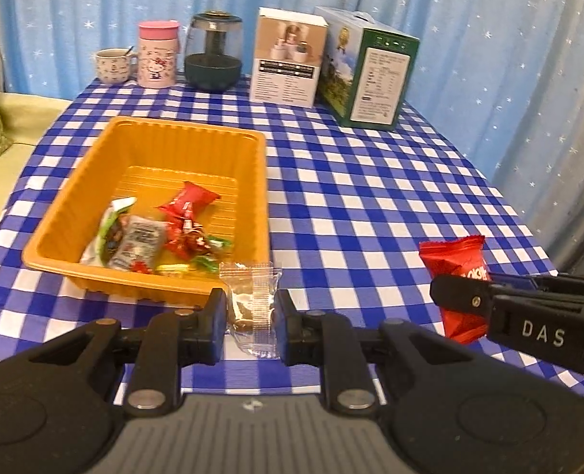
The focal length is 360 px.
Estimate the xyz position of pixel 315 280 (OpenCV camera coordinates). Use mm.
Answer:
(26, 48, 389)

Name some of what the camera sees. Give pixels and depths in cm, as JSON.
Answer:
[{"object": "mug", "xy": [114, 66], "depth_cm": 62.8}, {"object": "worktop", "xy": [357, 204], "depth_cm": 50.7}]

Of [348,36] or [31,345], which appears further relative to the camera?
[348,36]

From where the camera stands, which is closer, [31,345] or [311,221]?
[31,345]

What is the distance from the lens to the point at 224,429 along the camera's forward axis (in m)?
0.055

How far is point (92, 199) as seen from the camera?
36.0cm

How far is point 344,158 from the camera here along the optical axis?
0.589 m

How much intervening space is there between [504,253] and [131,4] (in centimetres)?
112.5

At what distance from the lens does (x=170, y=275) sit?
336 mm

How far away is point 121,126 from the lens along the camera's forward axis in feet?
1.403

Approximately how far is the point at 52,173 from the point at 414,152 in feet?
2.065

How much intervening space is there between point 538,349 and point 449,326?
0.262 ft

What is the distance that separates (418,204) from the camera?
538mm

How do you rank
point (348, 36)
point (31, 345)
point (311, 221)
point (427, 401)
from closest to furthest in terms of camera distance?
1. point (427, 401)
2. point (31, 345)
3. point (311, 221)
4. point (348, 36)

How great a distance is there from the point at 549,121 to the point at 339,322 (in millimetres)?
1244

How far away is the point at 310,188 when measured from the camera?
0.510 metres

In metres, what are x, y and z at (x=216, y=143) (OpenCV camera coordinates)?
(-0.100, -0.126, 0.462)

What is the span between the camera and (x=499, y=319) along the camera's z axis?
0.458ft
